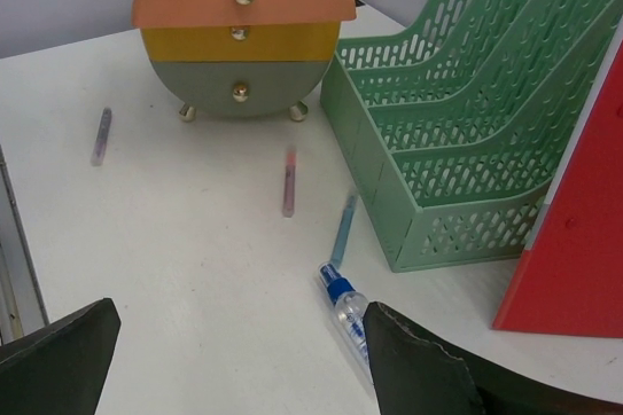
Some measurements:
In the photo, does the pink pen at (288, 200) sit to the right or to the left of the fingertips?
a) left b) right
Answer:
b)
Hey, if I nudge the gripper 20 cm forward, are the fingertips going to end up short of the pink pen at (288, 200)?
a) Yes b) No
Answer:
a)
to avoid bumping into the blue pen at (342, 237), should the gripper go left or right?
a) right b) left
Answer:
b)
If the gripper moves 10 cm forward, will its fingertips undershoot the blue pen at (342, 237)?
a) Yes b) No
Answer:
a)
